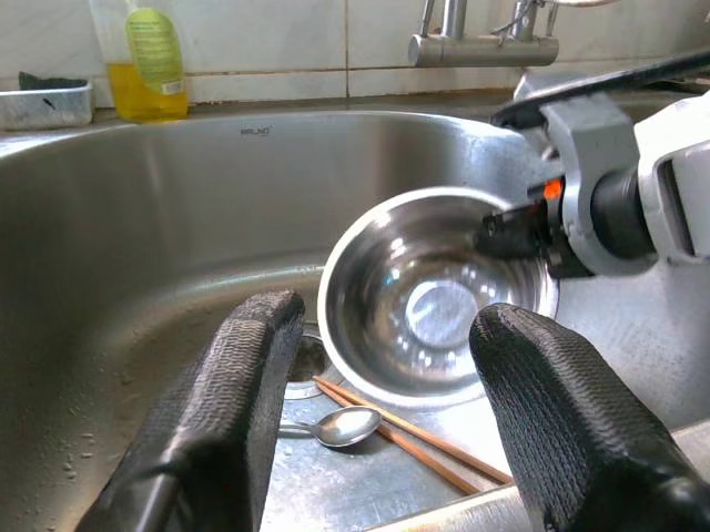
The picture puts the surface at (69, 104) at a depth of 0.391 metres.
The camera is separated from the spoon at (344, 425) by 0.363 metres.
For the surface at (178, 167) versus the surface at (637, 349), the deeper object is the surface at (178, 167).
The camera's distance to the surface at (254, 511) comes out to 0.067 metres.
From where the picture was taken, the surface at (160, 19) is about 0.395 metres away.
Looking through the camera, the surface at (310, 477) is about 0.331 metres away.
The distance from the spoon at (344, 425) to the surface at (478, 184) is 0.260 metres.
